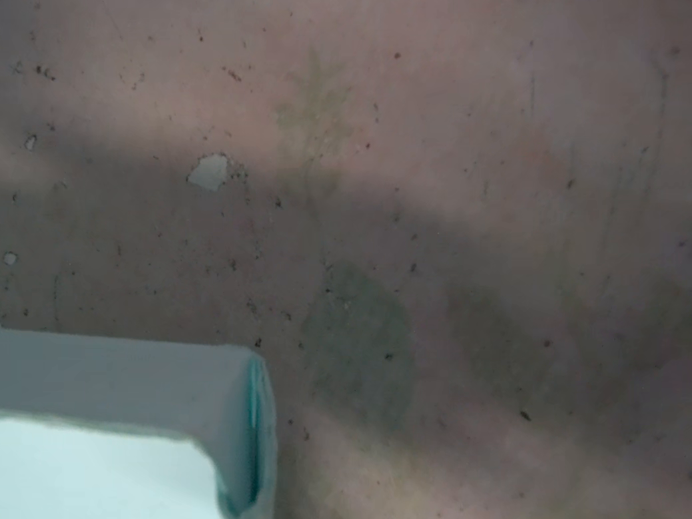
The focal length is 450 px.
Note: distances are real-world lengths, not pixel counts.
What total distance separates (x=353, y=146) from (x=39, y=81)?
9.9cm

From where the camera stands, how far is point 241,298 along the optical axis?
0.131m

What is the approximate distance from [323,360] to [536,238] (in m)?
0.062

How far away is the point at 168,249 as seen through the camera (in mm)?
130

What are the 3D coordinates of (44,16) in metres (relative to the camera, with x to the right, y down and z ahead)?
(-0.092, -0.070, 0.128)

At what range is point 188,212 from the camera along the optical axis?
0.130 metres

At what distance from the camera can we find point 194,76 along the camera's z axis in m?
0.129

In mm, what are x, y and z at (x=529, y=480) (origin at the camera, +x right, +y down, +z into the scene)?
(48, 57, 132)

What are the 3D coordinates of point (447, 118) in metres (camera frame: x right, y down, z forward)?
(0.024, -0.033, 0.129)

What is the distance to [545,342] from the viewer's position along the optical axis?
0.429 ft

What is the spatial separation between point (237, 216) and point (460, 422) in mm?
82

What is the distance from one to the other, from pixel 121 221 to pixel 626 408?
0.480 feet

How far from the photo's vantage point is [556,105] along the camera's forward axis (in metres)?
0.129

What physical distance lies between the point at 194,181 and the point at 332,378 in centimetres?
6.8

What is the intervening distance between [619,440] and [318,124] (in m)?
0.110

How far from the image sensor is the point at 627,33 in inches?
5.07

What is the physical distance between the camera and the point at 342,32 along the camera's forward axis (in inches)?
5.07

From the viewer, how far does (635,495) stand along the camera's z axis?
132mm
